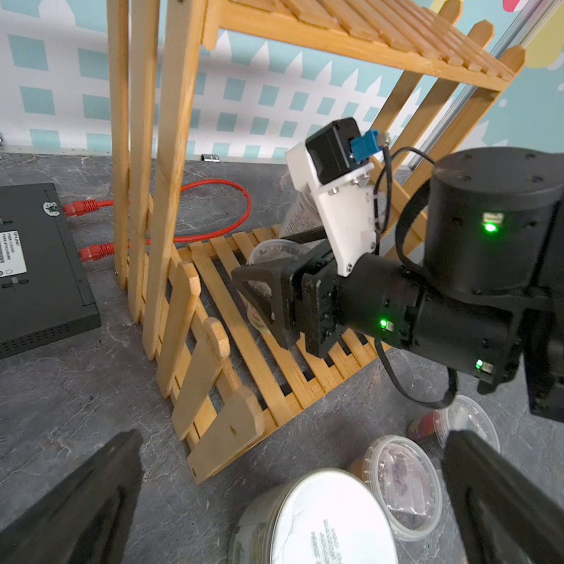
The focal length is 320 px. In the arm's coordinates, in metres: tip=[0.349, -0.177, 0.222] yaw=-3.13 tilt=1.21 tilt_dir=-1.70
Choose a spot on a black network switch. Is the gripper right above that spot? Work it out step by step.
Black network switch: at (3, 273)
Going straight down, the gripper lands at: (191, 521)
Error right in the picture: about -0.189 m
Error up in the picture: about 0.148 m
Picture right, in the arm's axes = (cos(yaw), sin(yaw)) = (cos(-3.13), sin(-3.13)) = (-1.000, -0.012)
Picture up, in the arm's axes = (-sin(yaw), cos(yaw)) = (0.012, -1.000)
Move = error right * picture right + error up * picture up = -0.189 * (-1.000, -0.012) + 0.148 * (0.012, -1.000) = (0.191, -0.146) m
Target = tip + move = (0.349, -0.177) + (0.191, -0.146) = (0.540, -0.323) m
Distance to move = sqrt(0.191^2 + (-0.146)^2) = 0.240 m
Lined up (within 0.02 m)? 0.240 >= 0.02, so no
